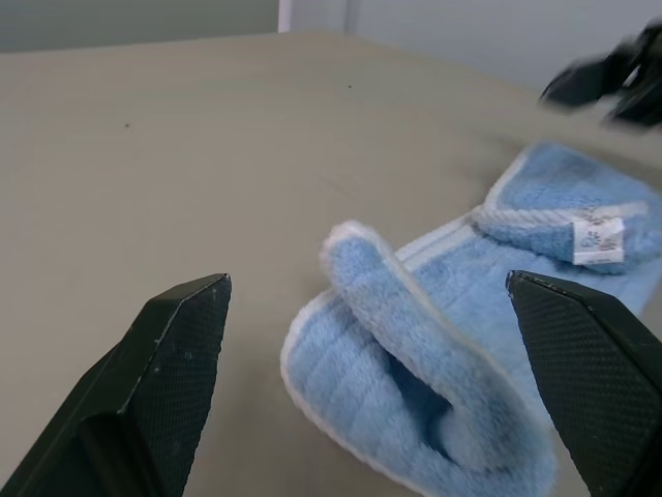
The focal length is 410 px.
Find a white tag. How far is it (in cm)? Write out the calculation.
Pixel: (598, 235)
Edge pixels: (574, 241), (622, 241)
Span in the image = 622 - 574 = 48 px
Actual span ≈ 2.4 cm
Distance from the camera = focal length × actual span / span in the image = 410 × 2.4 / 48 = 20.5 cm
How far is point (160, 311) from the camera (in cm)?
7.2
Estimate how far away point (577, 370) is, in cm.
7.4
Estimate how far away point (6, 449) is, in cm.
13.4
